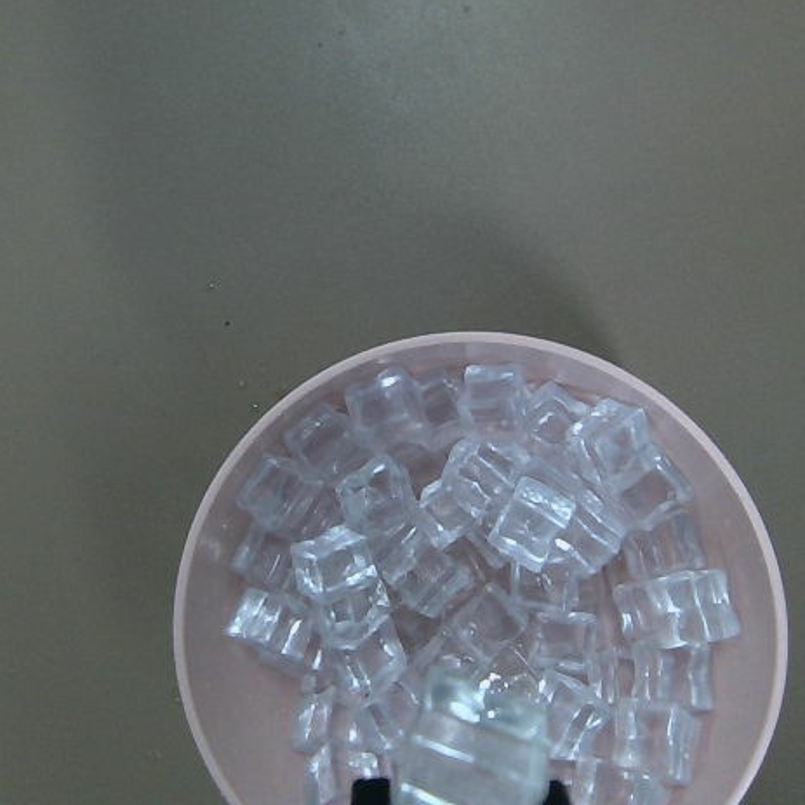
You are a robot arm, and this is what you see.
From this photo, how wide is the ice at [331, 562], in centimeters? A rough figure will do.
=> 3cm or so.
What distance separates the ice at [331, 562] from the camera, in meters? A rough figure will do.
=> About 0.30m.
